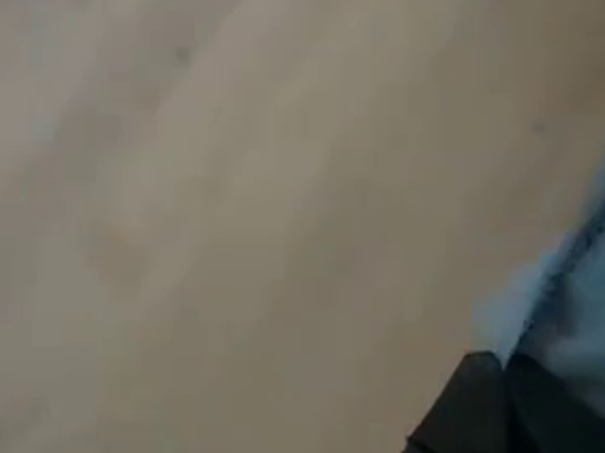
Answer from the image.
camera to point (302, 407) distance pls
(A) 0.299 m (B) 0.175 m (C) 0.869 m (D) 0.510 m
(A)
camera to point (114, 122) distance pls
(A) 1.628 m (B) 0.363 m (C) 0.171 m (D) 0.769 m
(B)
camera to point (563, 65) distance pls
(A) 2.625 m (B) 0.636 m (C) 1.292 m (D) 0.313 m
(D)
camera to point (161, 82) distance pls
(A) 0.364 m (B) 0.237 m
(A)
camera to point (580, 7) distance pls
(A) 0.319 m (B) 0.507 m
(A)
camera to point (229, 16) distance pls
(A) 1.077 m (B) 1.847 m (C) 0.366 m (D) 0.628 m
(C)
